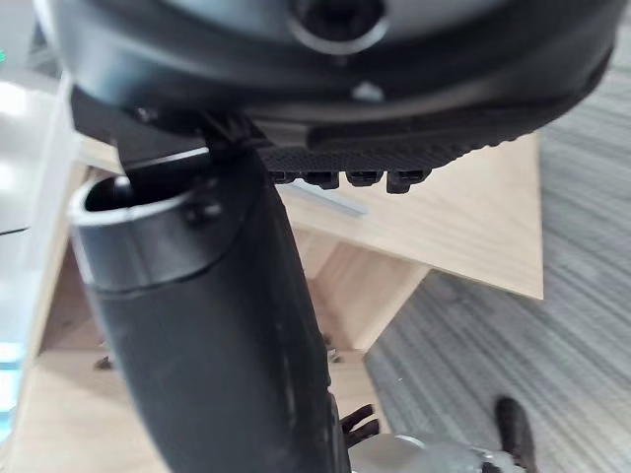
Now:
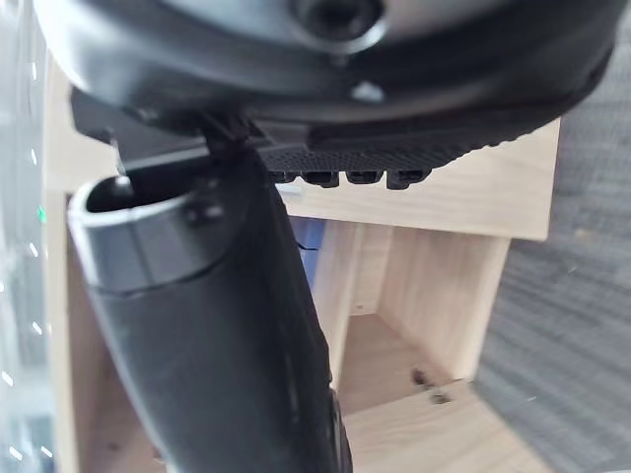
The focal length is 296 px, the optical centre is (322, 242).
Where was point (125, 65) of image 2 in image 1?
on the gripper
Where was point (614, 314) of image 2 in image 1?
[475, 342]
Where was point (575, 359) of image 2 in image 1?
[438, 362]
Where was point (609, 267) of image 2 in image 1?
[487, 309]
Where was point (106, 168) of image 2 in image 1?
hidden
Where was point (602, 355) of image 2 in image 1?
[456, 366]
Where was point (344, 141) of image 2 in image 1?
on the gripper
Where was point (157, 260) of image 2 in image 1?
moved
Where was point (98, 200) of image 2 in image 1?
on the gripper
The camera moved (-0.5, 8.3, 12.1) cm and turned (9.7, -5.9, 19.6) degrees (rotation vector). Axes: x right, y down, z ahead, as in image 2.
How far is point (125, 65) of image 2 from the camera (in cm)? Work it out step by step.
Same point in image 1: it moves with the camera, so can't triangulate
Depth by eye ≈ 4.2 cm
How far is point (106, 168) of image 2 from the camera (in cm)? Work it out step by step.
Same point in image 1: hidden, so can't triangulate
Depth by eye ≈ 29.0 cm
